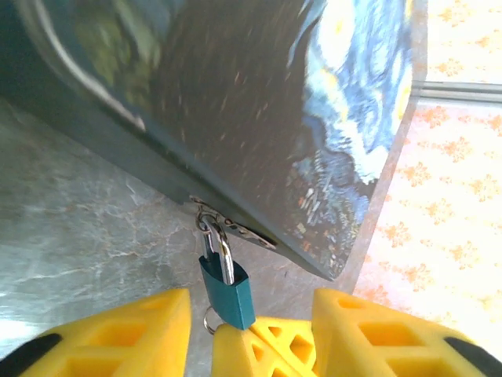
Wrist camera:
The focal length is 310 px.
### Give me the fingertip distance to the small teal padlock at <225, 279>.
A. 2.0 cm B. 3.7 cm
A.

